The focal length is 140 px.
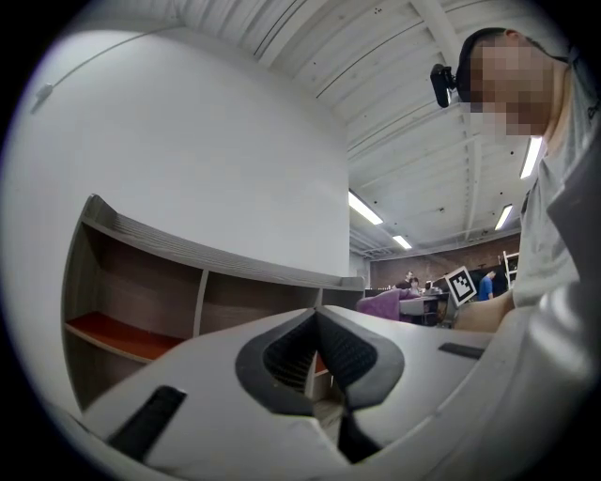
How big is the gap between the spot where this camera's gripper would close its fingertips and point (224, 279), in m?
0.310

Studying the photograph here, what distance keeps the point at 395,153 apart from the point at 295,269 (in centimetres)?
194.6

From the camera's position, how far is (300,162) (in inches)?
27.39

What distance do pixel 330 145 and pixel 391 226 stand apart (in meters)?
3.027

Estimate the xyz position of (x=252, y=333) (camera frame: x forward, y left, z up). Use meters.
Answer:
(0.066, 0.031, -0.054)

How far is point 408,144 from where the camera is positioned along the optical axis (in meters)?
1.317

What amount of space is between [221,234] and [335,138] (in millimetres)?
1185

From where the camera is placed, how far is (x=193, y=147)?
355 mm

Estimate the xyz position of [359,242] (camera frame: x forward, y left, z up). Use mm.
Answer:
(4234, -1602, -203)

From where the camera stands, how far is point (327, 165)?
0.859 metres

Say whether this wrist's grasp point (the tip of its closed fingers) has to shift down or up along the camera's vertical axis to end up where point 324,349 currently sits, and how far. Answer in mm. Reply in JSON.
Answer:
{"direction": "down", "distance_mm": 29}

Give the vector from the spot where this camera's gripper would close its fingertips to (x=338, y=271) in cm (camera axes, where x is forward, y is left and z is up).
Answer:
(61.6, -15.6, -13.6)

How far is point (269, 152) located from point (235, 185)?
0.247 metres

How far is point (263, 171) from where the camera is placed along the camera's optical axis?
1.746 ft

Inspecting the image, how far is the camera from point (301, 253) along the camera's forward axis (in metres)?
0.585

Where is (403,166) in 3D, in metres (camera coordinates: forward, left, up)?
(1.671, -1.367, 0.998)

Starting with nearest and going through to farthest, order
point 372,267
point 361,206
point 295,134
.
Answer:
point 295,134, point 361,206, point 372,267

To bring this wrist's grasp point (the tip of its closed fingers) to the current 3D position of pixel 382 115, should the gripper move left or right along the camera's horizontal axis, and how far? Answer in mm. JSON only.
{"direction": "right", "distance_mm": 755}

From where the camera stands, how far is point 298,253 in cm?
57.2

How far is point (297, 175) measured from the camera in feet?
2.155

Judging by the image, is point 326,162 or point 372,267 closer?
point 326,162

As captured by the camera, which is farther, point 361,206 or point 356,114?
point 361,206

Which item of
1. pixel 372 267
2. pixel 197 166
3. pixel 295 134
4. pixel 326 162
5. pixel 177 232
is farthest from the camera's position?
pixel 372 267

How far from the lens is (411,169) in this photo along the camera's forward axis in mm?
1685

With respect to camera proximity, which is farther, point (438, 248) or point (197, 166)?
point (438, 248)

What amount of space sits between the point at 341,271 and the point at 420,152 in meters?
1.930

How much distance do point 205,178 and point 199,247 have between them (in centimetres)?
22.8
